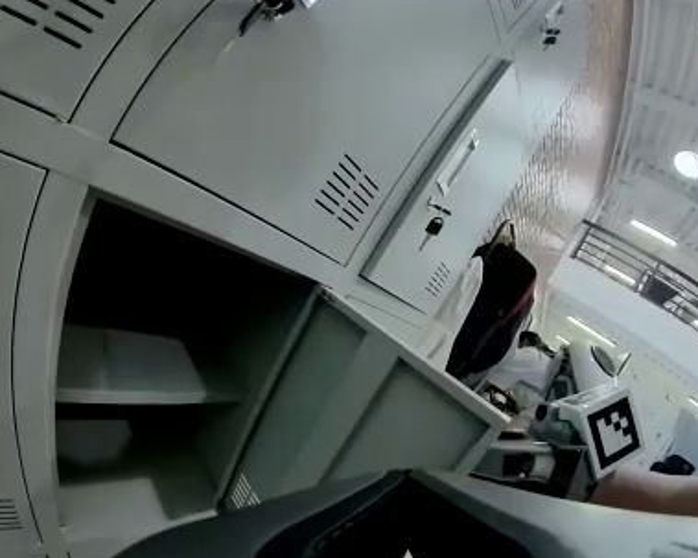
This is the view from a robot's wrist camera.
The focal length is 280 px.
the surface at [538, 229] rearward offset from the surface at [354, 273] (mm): 1898
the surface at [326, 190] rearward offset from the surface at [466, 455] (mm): 105
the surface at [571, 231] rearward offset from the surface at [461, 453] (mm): 3187
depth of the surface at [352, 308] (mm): 309
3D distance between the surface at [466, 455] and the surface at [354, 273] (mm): 256
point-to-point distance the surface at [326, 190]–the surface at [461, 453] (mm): 284
